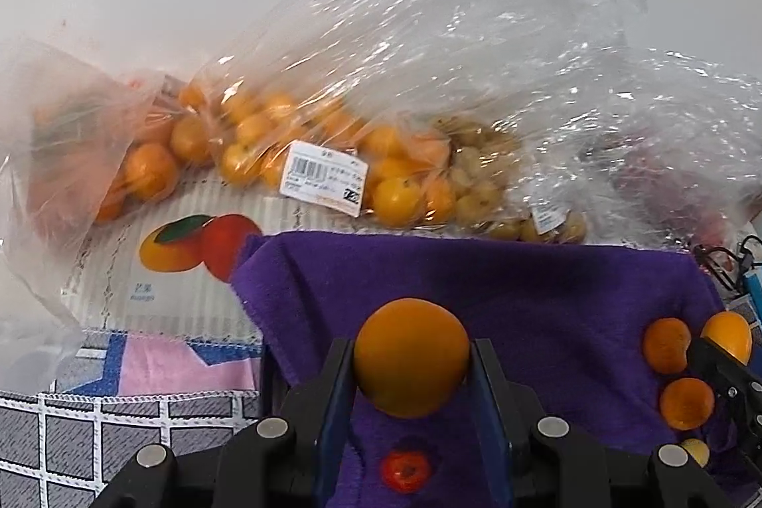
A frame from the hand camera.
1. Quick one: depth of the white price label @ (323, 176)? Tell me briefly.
The white price label @ (323, 176) appears at a camera distance of 25.2 centimeters.
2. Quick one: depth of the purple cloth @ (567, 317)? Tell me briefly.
The purple cloth @ (567, 317) appears at a camera distance of 25.7 centimeters.
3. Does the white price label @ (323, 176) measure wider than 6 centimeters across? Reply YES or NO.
NO.
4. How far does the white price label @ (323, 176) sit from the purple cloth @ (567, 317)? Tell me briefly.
The 3D distance between the purple cloth @ (567, 317) and the white price label @ (323, 176) comes to 18.4 centimeters.
